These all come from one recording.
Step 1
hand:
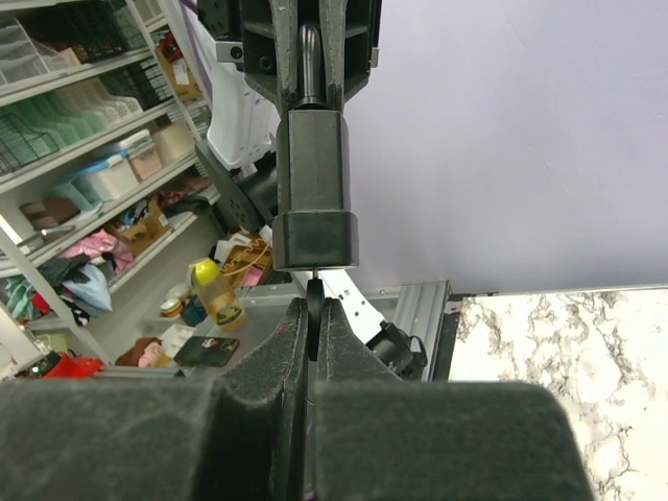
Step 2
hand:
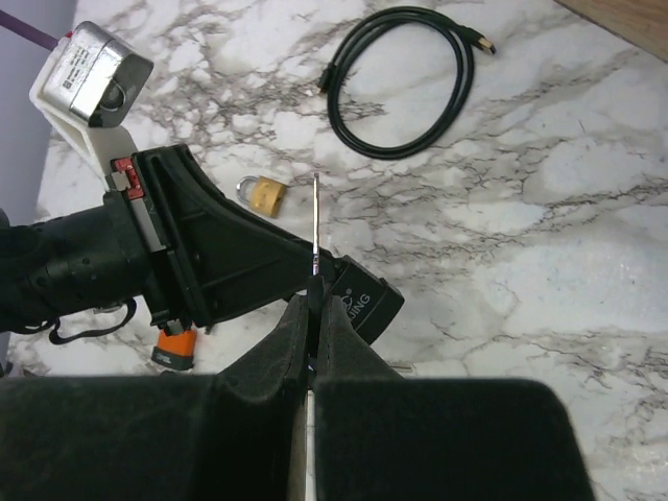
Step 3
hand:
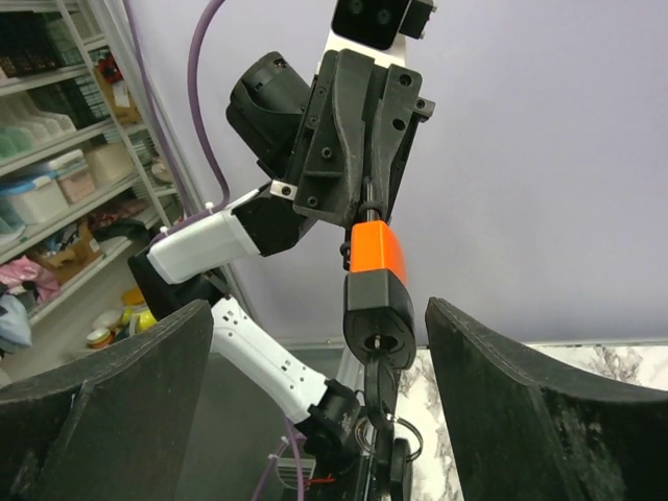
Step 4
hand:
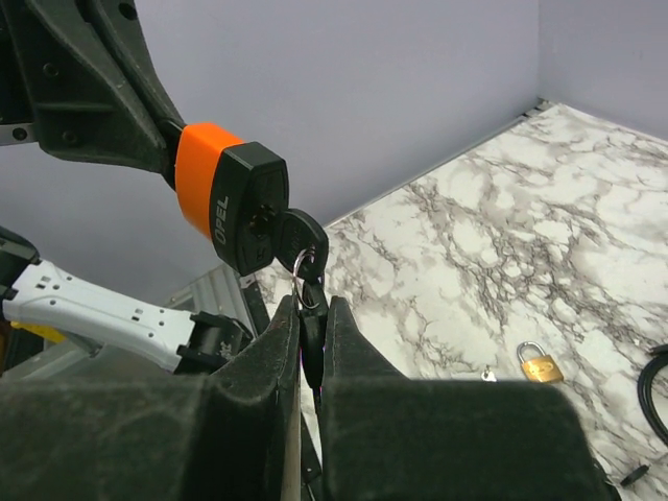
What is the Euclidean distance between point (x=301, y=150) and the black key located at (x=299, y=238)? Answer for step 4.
Straight line: 62.9 cm.
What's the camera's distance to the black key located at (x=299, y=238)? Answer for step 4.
The depth is 13.9 cm.
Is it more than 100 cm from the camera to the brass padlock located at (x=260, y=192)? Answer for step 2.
No
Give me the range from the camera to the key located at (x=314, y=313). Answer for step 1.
Approximately 12.5 cm.
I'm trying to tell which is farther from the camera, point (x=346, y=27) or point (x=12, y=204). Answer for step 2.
Point (x=12, y=204), by depth.
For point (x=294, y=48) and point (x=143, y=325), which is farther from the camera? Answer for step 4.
Point (x=294, y=48), it's more distant.
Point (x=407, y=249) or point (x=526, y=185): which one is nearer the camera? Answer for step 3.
I'd say point (x=526, y=185).
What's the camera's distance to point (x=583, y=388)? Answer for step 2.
The camera is 28.7 cm from point (x=583, y=388).
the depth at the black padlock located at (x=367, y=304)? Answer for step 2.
Roughly 26.2 cm from the viewpoint.
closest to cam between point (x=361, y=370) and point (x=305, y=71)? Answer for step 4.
Point (x=361, y=370) sits closer.
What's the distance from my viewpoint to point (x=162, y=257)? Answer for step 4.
Its depth is about 75.7 cm.
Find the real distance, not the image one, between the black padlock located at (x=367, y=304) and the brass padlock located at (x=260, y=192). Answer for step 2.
The distance is about 20.6 cm.
